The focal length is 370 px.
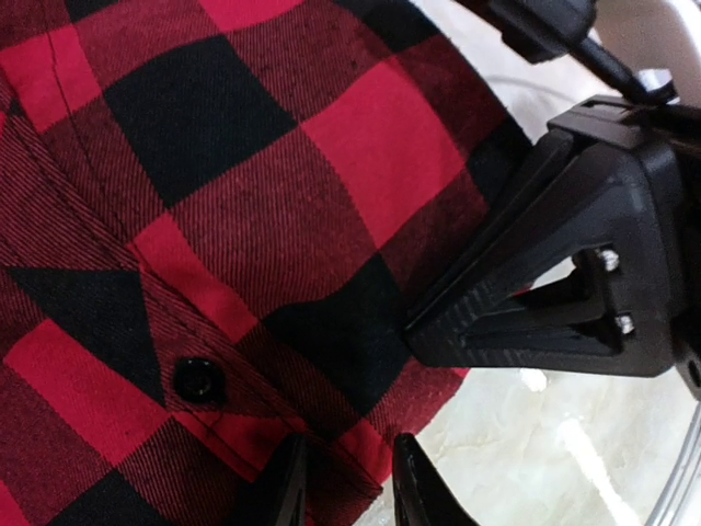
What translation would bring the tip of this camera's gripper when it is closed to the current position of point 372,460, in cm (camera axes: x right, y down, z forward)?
(0.7, 0.6, 0.4)

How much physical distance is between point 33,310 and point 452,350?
0.373 feet

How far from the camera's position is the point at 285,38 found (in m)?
0.11

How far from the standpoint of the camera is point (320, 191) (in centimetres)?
10.3

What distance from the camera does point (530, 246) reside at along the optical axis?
0.253 ft

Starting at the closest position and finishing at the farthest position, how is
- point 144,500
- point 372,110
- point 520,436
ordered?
point 144,500 < point 372,110 < point 520,436

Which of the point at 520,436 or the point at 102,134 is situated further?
the point at 520,436

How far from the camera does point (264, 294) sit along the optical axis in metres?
0.09

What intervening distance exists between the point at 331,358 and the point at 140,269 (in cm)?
5.4

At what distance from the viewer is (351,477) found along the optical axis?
9.3cm

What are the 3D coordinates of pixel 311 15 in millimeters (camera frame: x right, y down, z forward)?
(-13, -87, 114)

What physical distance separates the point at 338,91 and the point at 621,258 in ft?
0.30

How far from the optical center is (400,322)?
109 mm

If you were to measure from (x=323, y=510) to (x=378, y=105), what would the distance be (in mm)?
125

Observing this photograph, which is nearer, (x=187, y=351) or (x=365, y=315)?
(x=187, y=351)

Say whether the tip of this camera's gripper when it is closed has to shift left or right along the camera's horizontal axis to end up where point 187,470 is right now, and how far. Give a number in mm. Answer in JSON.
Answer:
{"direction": "left", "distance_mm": 40}

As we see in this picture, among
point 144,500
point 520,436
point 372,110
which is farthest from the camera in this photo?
point 520,436

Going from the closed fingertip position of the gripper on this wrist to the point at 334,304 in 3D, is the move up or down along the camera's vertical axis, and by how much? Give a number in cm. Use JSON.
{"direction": "up", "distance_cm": 4.0}

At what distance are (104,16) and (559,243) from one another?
146mm

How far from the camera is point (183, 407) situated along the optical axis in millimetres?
79

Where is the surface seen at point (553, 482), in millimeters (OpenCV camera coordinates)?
(99, 109, 138)

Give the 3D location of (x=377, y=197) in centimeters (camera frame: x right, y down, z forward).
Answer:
(0.9, -1.8, 11.0)

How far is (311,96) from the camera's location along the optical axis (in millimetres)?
107

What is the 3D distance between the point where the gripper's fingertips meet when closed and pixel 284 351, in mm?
33

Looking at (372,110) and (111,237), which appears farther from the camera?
(372,110)

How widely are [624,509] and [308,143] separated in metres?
0.27

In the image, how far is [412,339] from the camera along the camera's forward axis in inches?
4.14
